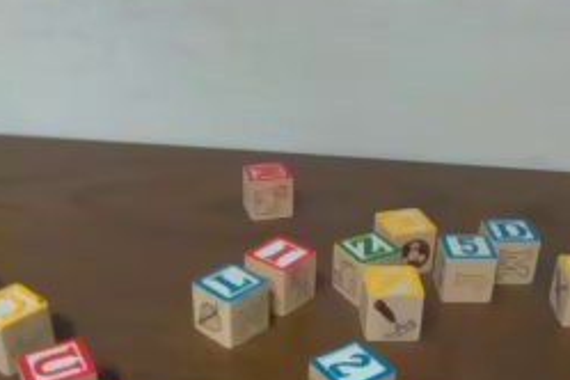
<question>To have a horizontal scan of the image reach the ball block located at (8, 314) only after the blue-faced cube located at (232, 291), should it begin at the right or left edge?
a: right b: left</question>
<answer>a</answer>
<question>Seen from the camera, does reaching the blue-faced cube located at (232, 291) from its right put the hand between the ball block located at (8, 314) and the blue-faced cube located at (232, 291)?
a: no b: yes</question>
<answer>a</answer>
